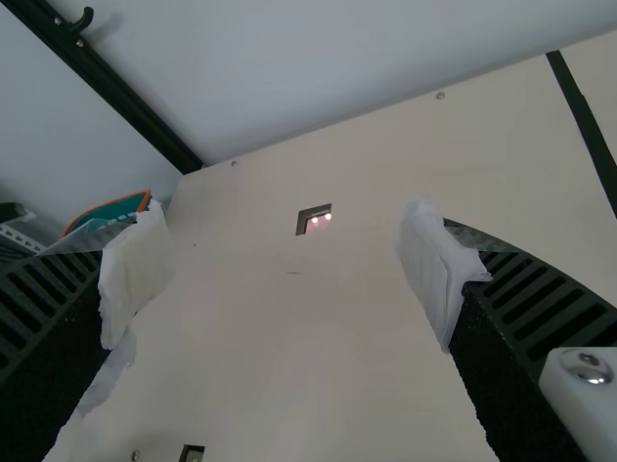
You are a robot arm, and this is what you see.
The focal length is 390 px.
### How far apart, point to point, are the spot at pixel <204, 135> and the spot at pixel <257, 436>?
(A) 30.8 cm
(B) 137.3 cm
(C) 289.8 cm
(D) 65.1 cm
D

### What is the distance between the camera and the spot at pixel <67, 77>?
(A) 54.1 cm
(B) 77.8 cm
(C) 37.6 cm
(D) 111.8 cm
B

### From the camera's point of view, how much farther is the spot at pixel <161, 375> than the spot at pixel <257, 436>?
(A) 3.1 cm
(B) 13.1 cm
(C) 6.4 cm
B

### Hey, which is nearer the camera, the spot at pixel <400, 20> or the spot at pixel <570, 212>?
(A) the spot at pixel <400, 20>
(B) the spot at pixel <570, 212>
B

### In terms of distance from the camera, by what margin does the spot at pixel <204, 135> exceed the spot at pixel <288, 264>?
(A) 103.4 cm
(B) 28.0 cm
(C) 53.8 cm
B

